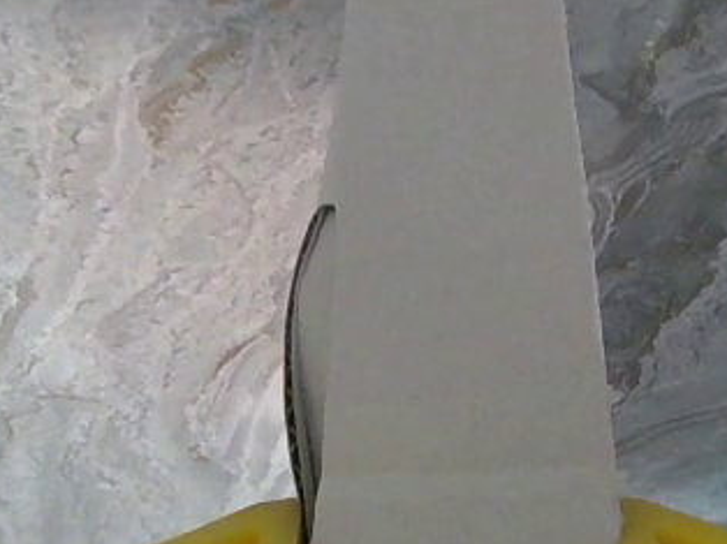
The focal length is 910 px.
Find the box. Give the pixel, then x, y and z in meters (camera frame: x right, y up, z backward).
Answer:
(457, 315), at (0.009, -0.004, -0.090)

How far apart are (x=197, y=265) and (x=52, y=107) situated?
0.185 ft

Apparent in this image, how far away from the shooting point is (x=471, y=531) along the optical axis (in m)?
0.081

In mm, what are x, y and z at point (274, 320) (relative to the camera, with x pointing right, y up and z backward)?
(-23, -12, -244)

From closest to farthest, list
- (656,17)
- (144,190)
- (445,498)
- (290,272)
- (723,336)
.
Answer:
(445,498)
(656,17)
(144,190)
(290,272)
(723,336)

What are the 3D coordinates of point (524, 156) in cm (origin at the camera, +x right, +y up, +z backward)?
(1.8, 1.3, -9.9)

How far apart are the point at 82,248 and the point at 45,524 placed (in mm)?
166

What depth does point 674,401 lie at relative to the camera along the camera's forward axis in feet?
0.954

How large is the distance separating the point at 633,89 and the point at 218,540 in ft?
0.442

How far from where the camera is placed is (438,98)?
105 mm

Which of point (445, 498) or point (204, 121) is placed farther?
point (204, 121)

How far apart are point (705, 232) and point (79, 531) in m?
0.251

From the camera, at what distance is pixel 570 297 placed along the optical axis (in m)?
0.090

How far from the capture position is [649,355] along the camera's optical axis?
0.872 feet

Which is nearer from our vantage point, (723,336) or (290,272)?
(290,272)

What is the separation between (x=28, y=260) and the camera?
0.221 meters

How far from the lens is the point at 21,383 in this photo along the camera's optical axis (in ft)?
0.868

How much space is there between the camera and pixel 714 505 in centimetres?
36.1
